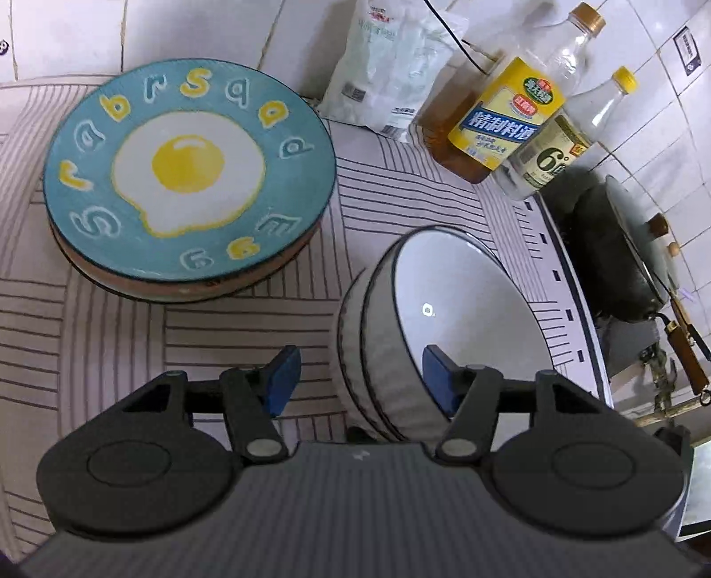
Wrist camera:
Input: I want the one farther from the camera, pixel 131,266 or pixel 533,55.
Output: pixel 533,55
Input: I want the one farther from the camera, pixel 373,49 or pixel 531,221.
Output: pixel 531,221
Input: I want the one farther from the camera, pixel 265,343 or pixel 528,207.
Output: pixel 528,207
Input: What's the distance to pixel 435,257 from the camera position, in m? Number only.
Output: 0.172
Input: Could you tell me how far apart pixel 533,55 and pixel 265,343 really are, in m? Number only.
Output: 0.350
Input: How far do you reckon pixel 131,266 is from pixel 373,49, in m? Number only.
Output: 0.254
